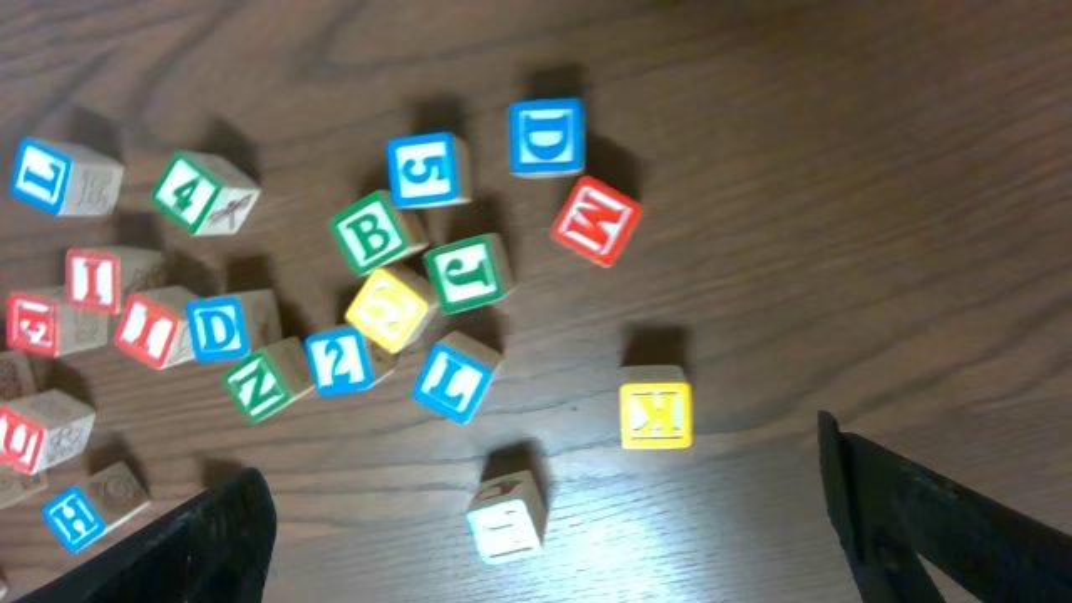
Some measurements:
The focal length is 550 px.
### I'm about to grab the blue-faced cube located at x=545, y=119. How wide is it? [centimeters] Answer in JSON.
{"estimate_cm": 3.1}

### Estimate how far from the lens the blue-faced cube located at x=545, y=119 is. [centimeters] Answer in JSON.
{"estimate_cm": 23.1}

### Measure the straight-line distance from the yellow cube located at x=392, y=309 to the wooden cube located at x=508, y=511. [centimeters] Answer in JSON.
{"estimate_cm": 11.0}

